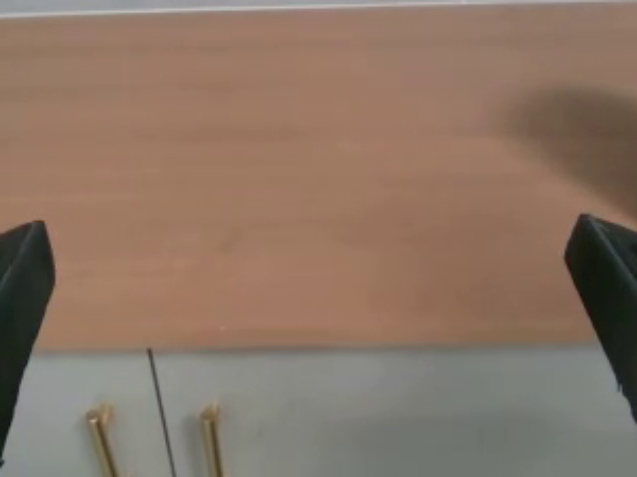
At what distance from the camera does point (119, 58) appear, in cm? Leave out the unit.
74.8
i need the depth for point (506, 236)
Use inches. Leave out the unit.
19.3
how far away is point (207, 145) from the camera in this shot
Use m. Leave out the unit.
0.590
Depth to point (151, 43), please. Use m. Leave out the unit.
0.782
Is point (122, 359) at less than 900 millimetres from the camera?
yes
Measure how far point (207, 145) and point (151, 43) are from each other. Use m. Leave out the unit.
0.257
